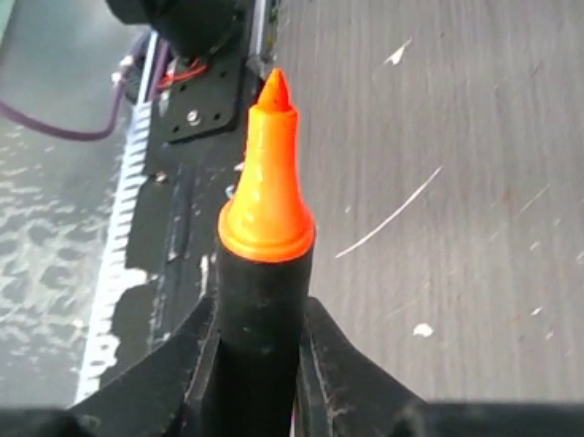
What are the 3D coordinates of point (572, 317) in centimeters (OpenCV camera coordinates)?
(13.2, 4.7, 29.7)

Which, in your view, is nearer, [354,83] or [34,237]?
[354,83]

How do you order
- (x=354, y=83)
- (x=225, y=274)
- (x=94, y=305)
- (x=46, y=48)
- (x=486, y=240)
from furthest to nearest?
(x=46, y=48), (x=94, y=305), (x=354, y=83), (x=486, y=240), (x=225, y=274)

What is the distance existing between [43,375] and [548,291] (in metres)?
0.36

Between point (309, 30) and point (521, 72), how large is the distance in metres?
0.17

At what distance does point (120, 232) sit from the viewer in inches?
19.11

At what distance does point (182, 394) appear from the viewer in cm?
8.5

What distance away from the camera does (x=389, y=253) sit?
0.36m

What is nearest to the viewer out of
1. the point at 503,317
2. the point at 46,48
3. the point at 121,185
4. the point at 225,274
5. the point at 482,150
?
the point at 225,274

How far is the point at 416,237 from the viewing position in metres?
0.36

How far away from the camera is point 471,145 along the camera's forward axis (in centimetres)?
36.3

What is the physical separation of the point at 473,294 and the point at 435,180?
0.244 feet

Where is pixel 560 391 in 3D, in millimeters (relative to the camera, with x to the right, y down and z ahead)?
(123, 79, 286)

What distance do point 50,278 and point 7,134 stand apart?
221 mm

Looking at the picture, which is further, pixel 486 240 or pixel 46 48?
pixel 46 48

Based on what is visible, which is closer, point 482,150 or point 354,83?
point 482,150

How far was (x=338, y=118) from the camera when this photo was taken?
1.390 feet

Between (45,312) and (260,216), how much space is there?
1.469 ft

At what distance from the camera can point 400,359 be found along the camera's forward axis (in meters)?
0.33

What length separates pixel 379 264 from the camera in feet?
1.18

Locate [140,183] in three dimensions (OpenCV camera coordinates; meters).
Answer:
(-0.121, -0.028, 0.497)

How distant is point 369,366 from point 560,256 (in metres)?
0.25

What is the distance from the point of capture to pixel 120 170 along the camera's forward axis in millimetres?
519
